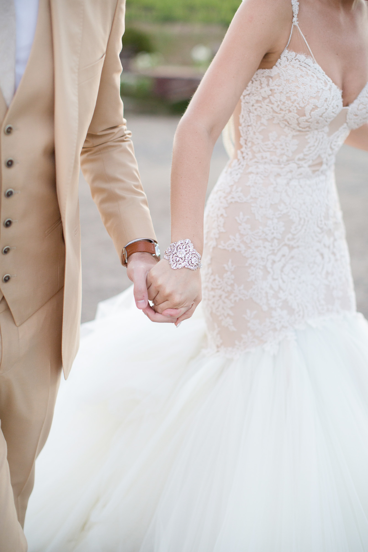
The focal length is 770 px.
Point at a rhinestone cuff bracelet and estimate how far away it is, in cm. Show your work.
Pixel: (183, 255)
Edges: (166, 249), (201, 264)
Span in pixels = sqrt((201 - 166)^2 + (264 - 249)^2) = 38 px
Real span: about 6.0 cm
Distance = focal length * real span / span in pixels = 770 * 6.0 / 38 = 121.6 cm
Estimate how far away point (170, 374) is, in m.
1.530
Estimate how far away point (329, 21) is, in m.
1.396
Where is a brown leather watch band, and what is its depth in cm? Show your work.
Pixel: (139, 249)
Edges: (122, 252), (156, 246)
Span in pixels = sqrt((156 - 122)^2 + (252 - 246)^2) = 35 px
Real span: about 5.6 cm
Distance = focal length * real span / span in pixels = 770 * 5.6 / 35 = 123.2 cm
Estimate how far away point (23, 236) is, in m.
1.098
